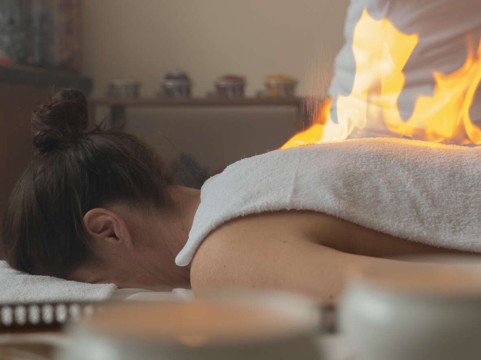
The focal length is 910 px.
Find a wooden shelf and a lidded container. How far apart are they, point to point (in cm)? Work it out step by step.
Wooden shelf: at (202, 102), depth: about 213.1 cm
Lidded container: at (66, 18), depth: about 222.9 cm
Gap in the image plane: about 40.2 cm
Depth gap = 222.9 - 213.1 = 9.8 cm
Distance = sqrt(gap in the image plane^2 + depth gap^2) = sqrt(40.2^2 + 9.8^2) = 41.4 cm
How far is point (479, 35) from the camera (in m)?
1.295
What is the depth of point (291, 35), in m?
2.326
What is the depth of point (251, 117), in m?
2.326
